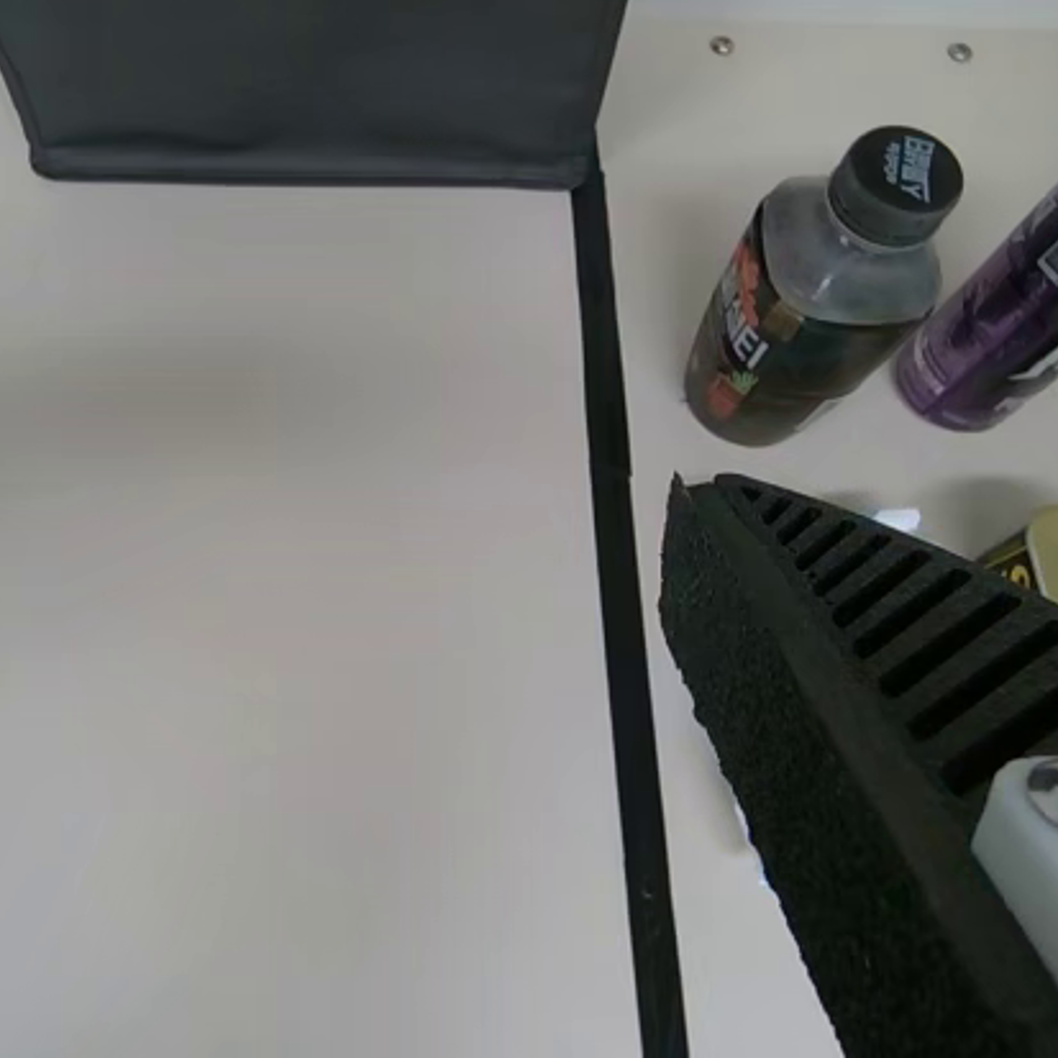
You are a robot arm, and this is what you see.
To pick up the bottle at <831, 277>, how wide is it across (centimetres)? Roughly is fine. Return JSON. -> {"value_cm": 8}
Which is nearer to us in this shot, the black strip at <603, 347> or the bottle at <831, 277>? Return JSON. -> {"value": "bottle"}
